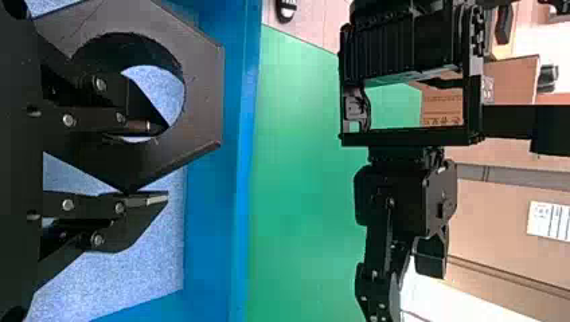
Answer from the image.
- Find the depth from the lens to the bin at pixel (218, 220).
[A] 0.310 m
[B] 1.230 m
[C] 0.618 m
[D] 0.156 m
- [A] 0.310 m
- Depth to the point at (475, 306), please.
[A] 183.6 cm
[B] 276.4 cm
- [A] 183.6 cm
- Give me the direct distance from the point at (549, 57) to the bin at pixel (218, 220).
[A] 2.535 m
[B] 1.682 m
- [A] 2.535 m
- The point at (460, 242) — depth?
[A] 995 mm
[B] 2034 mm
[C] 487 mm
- [B] 2034 mm
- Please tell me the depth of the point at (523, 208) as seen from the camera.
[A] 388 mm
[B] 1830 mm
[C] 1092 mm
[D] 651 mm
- [B] 1830 mm
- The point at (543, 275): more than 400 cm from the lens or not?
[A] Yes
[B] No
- [B] No
